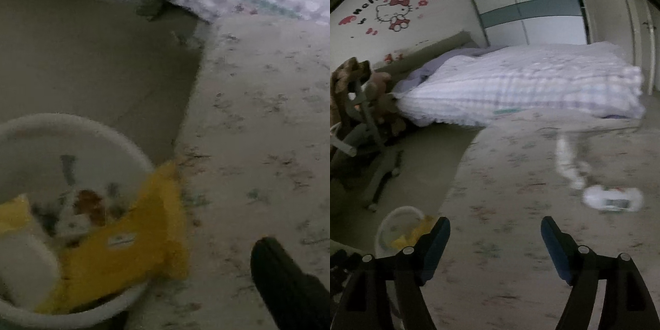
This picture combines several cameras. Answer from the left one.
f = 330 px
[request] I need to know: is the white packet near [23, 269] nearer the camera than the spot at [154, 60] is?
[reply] yes
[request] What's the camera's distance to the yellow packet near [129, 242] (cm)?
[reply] 24.2
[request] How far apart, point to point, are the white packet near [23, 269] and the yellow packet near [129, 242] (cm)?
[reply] 9.2
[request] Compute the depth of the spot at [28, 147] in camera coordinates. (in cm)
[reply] 29.5
